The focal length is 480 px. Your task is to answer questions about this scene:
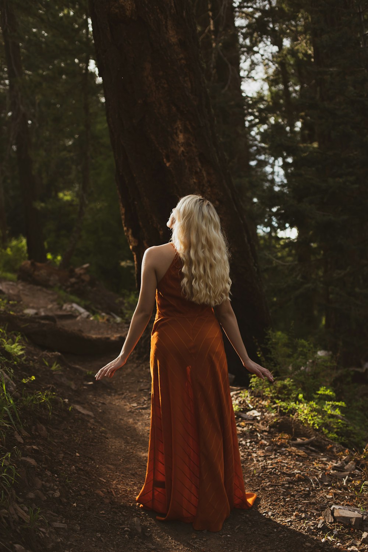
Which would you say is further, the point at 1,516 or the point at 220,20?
the point at 220,20

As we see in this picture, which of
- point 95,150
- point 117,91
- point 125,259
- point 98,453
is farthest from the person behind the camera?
point 125,259

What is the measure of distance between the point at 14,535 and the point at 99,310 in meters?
10.6

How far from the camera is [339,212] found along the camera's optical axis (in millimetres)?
8562

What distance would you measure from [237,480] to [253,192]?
5.91 meters

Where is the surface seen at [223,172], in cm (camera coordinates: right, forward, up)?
(52, 641, 137)

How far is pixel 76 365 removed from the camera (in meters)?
7.34

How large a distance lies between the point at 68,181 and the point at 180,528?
68.8ft

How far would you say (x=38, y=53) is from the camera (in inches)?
520

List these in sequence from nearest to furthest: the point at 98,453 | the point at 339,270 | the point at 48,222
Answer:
the point at 98,453 < the point at 339,270 < the point at 48,222

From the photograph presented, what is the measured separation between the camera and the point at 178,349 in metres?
3.47

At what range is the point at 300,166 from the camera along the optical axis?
8.88 meters

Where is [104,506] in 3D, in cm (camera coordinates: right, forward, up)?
(-57, 348, -166)

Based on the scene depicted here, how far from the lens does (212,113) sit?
645 cm

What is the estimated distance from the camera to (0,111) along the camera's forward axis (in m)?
22.3

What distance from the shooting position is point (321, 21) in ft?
25.4

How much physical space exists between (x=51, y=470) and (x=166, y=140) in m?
3.97

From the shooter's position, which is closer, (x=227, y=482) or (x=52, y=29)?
(x=227, y=482)

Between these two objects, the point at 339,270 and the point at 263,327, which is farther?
the point at 339,270

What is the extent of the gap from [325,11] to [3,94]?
17.1 m

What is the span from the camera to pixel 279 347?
6227 mm

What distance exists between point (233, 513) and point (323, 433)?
1875 mm

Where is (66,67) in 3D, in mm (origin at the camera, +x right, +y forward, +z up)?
(-3125, 12844, 5523)
